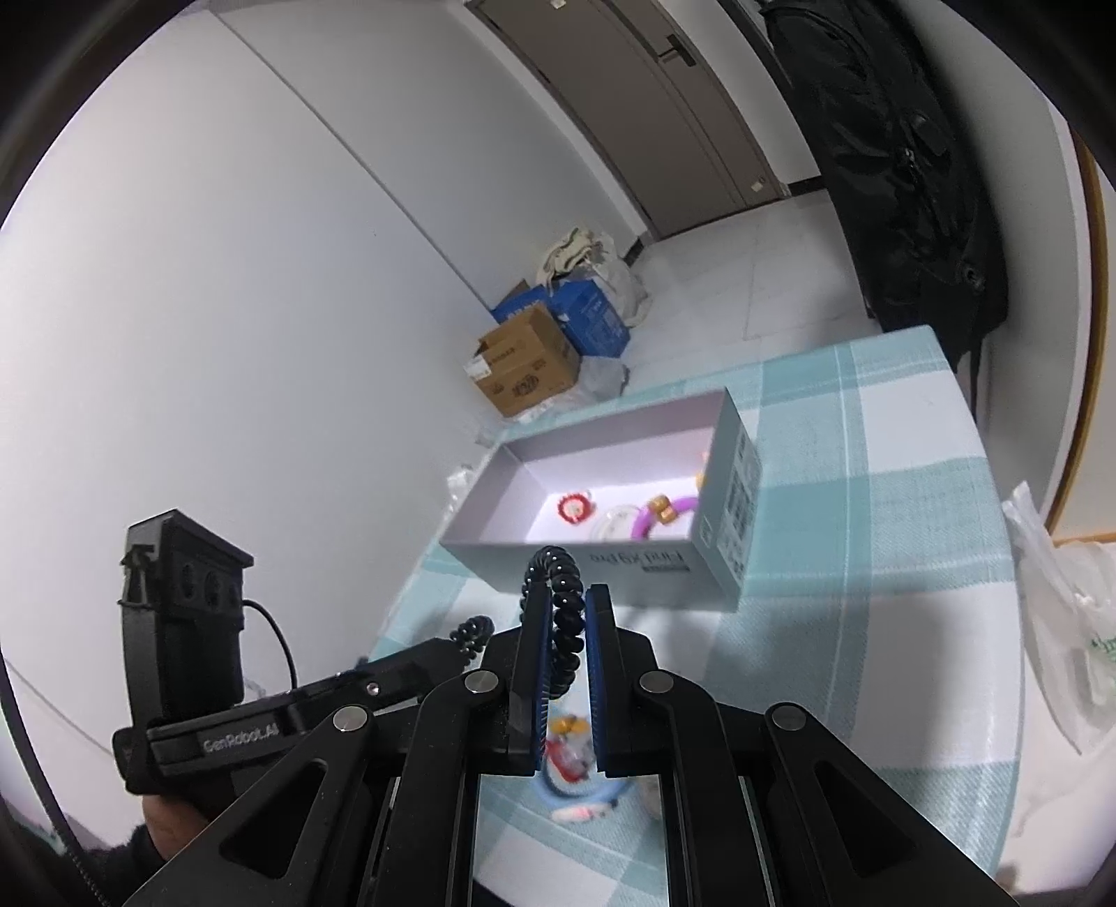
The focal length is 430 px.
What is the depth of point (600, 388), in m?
1.211
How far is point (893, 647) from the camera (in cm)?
12.9
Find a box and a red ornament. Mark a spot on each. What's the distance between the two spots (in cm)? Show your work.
Box: pixel (524, 360), depth ~ 115.9 cm
Red ornament: pixel (575, 508), depth ~ 30.3 cm
Gap across the image ~ 38.4 cm
Depth gap = 115.9 - 30.3 = 85.6 cm
Straight-line distance = sqrt(gap across the image**2 + depth gap**2) = sqrt(38.4**2 + 85.6**2) = 93.8 cm
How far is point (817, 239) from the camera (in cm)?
124.7
